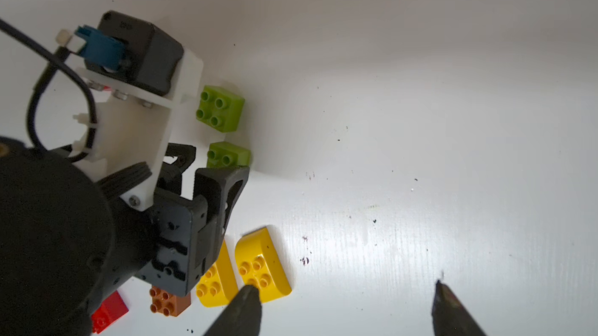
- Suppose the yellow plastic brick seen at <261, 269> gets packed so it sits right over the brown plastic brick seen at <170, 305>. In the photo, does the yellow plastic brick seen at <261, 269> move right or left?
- left
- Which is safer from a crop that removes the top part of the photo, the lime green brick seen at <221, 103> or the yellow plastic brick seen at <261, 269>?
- the yellow plastic brick
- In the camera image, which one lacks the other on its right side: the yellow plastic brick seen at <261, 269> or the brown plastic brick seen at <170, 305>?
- the yellow plastic brick
